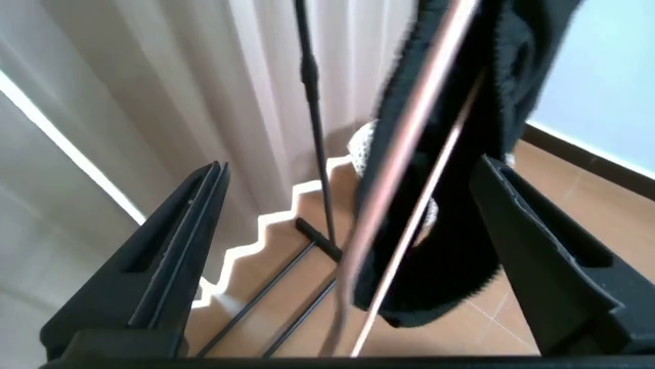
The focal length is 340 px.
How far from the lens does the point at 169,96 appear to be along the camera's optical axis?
730mm

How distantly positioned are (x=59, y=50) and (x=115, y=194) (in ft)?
1.055

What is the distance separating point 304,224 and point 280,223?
0.106 metres

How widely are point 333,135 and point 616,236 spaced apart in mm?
1117

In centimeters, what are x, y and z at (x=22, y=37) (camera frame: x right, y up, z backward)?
(-46.8, 23.1, -50.7)

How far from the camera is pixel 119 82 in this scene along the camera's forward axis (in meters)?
0.639

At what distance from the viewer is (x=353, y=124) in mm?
1350

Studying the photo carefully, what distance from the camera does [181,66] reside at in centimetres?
71.3

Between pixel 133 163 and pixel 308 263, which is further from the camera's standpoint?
pixel 308 263

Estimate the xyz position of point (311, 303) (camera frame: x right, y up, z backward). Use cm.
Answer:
(-4.9, -40.8, -116.3)

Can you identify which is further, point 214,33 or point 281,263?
point 281,263

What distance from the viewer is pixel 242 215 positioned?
114.3 cm

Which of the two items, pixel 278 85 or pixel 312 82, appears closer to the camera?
pixel 312 82

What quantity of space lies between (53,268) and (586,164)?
1.808 meters

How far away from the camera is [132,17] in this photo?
59.9cm

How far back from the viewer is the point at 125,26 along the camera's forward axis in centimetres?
59.8

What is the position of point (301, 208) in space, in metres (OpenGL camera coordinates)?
(-0.102, -0.092, -1.409)

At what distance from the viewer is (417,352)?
3.613 feet

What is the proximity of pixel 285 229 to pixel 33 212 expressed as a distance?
0.831m

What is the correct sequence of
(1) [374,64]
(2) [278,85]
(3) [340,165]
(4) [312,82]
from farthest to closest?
(3) [340,165] > (1) [374,64] > (2) [278,85] > (4) [312,82]

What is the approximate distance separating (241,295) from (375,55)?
99.2 cm

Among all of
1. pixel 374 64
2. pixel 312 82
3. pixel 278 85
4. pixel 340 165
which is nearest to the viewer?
pixel 312 82

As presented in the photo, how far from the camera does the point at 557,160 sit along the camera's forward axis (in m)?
1.445
